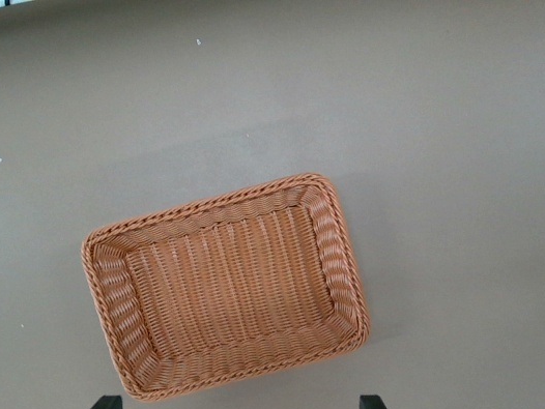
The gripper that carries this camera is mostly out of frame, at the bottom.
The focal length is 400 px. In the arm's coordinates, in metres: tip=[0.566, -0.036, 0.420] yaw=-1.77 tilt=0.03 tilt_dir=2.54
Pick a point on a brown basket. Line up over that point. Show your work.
Brown basket: pixel (235, 285)
Where the gripper would land: (263, 263)
Offset right in the picture ≈ -0.041 m
Offset up in the picture ≈ -0.031 m
Picture right, in the arm's axes = (cos(yaw), sin(yaw)) = (cos(-1.77), sin(-1.77)) = (-0.198, -0.980)
Picture up, in the arm's axes = (-sin(yaw), cos(yaw)) = (0.980, -0.198)
Move = offset right × picture right + offset up × picture up = -0.041 × (-0.198, -0.980) + (-0.031) × (0.980, -0.198) = (-0.022, 0.046) m
Target = tip + move = (0.566, -0.036) + (-0.022, 0.046) = (0.544, 0.010) m
Distance to move = √((-0.022)² + 0.046²) = 0.051 m
Lined up already (within 0.02 m)? 0.051 ≥ 0.02, so no
